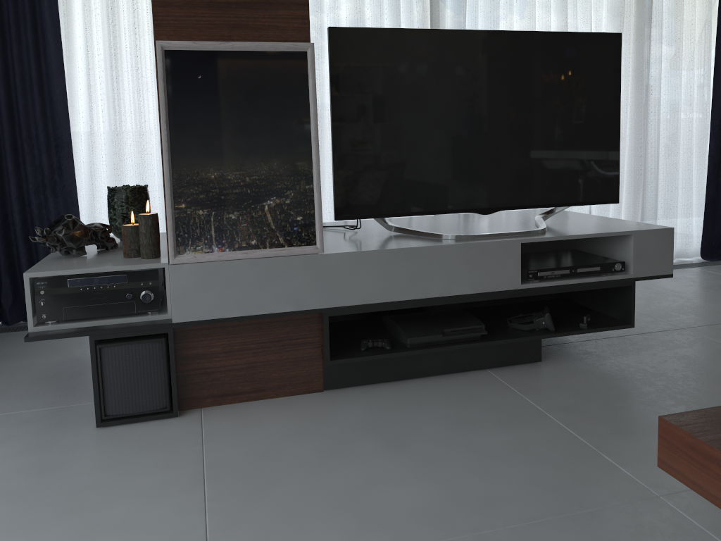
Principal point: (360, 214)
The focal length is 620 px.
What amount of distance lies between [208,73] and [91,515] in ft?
4.20

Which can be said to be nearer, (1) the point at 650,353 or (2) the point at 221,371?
(2) the point at 221,371

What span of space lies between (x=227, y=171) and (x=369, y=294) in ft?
2.08

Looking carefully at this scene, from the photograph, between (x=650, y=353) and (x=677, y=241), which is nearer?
(x=650, y=353)

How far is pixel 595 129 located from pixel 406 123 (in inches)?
32.4

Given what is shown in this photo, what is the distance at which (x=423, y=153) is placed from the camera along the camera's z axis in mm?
2374

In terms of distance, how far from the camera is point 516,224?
2.70m

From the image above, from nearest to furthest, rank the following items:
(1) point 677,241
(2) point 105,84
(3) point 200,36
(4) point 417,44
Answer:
(3) point 200,36
(4) point 417,44
(2) point 105,84
(1) point 677,241

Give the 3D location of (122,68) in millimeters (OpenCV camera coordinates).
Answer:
(-1272, -780, 3319)

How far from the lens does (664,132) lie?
426 centimetres

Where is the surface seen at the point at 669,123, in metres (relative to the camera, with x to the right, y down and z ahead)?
(2.11, -0.62, 4.23)

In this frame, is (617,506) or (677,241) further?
(677,241)

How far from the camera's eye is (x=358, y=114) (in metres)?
2.29

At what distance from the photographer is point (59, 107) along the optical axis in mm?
3170

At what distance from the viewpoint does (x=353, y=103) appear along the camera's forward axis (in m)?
2.28

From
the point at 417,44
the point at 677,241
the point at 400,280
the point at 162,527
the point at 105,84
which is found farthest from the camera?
the point at 677,241

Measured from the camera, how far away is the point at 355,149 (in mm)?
2303

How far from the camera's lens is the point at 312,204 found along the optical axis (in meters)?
2.09

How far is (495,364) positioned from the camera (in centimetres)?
237

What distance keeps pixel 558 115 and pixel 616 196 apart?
17.3 inches

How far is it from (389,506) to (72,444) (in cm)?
100

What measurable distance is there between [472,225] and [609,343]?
76 centimetres

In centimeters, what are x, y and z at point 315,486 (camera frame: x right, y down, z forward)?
(-12, 69, 159)
